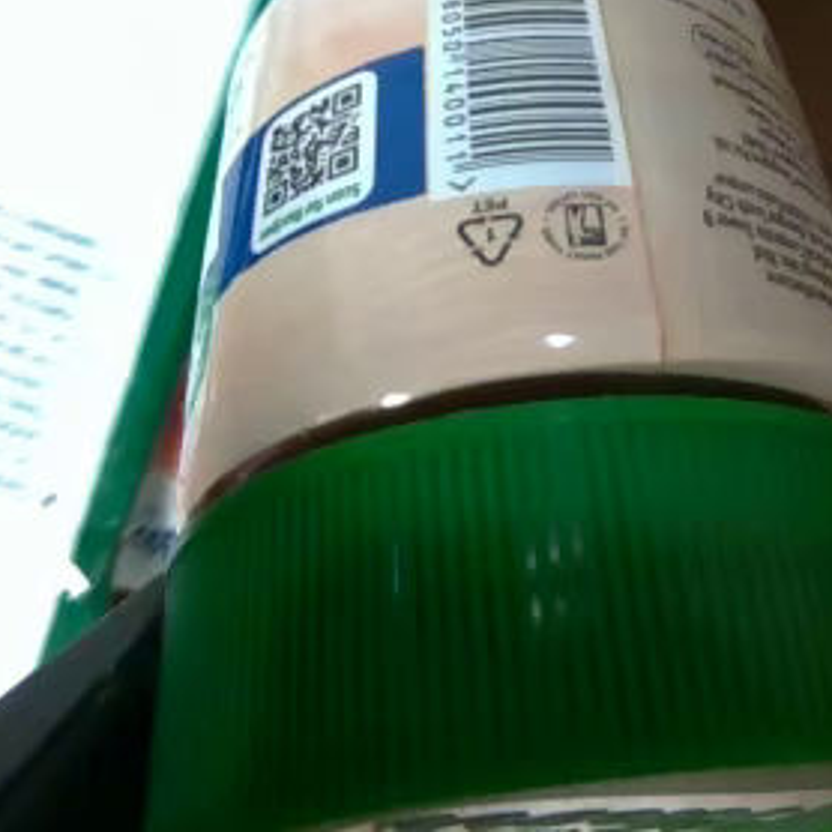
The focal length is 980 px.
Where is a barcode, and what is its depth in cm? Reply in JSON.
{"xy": [522, 115], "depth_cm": 8.0}
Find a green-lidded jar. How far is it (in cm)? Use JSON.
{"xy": [564, 597], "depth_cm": 5.8}
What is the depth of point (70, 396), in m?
0.133
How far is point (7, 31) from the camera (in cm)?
13.8
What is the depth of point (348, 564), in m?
0.061
